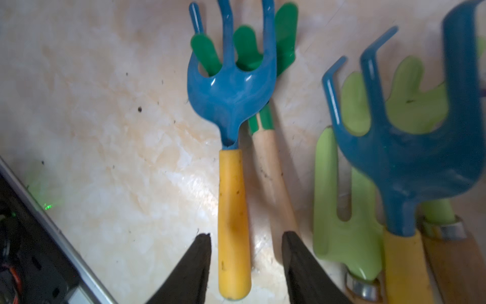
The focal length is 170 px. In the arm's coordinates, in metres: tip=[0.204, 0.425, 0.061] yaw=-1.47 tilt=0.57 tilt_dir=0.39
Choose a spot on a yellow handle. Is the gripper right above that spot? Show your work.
Yellow handle: pixel (232, 200)
Going straight down, the gripper lands at: (255, 218)
Error right in the picture ≈ -0.013 m
Error up in the picture ≈ 0.020 m
Picture right, in the arm's axes = (cos(yaw), sin(yaw)) = (cos(-1.47), sin(-1.47)) = (0.101, -0.995)
Picture up, in the arm's axes = (-sin(yaw), cos(yaw)) = (0.995, 0.101)
Move = error right · picture right + error up · picture up = -0.013 · (0.101, -0.995) + 0.020 · (0.995, 0.101) = (0.019, 0.015) m
Goal = tip + move = (0.204, 0.425) + (0.019, 0.015) = (0.223, 0.440) m
Length of the move = √(0.019² + 0.015²) = 0.024 m
Lined up (within 0.02 m)? 0.024 ≥ 0.02, so no
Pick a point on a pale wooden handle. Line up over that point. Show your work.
Pale wooden handle: pixel (270, 157)
Going straight down, the gripper lands at: (255, 218)
Error right in the picture ≈ 0.014 m
Error up in the picture ≈ 0.048 m
Picture right, in the arm's axes = (cos(yaw), sin(yaw)) = (cos(-1.47), sin(-1.47)) = (0.101, -0.995)
Picture up, in the arm's axes = (-sin(yaw), cos(yaw)) = (0.995, 0.101)
Move = error right · picture right + error up · picture up = 0.014 · (0.101, -0.995) + 0.048 · (0.995, 0.101) = (0.049, -0.009) m
Goal = tip + move = (0.204, 0.425) + (0.049, -0.009) = (0.253, 0.416) m
Length of the move = √(0.049² + (-0.009)²) = 0.050 m
Already lined up (within 0.02 m)? 0.050 ≥ 0.02, so no
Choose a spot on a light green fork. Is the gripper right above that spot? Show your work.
Light green fork: pixel (338, 223)
Going straight down, the gripper lands at: (255, 218)
Error right in the picture ≈ 0.063 m
Error up in the picture ≈ 0.003 m
Picture right, in the arm's axes = (cos(yaw), sin(yaw)) = (cos(-1.47), sin(-1.47)) = (0.101, -0.995)
Picture up, in the arm's axes = (-sin(yaw), cos(yaw)) = (0.995, 0.101)
Move = error right · picture right + error up · picture up = 0.063 · (0.101, -0.995) + 0.003 · (0.995, 0.101) = (0.009, -0.062) m
Goal = tip + move = (0.204, 0.425) + (0.009, -0.062) = (0.213, 0.363) m
Length of the move = √(0.009² + (-0.062)²) = 0.063 m
Lined up (within 0.02 m)? 0.063 ≥ 0.02, so no
